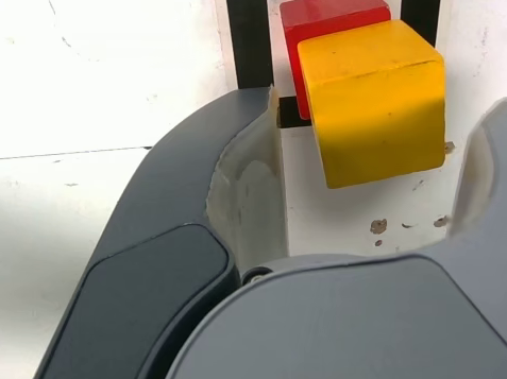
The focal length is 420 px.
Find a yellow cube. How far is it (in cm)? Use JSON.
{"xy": [377, 124], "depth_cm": 12.8}
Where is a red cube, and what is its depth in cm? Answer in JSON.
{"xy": [327, 7], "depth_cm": 16.4}
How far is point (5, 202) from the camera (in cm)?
23.8
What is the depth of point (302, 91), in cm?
16.6
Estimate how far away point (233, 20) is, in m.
0.19
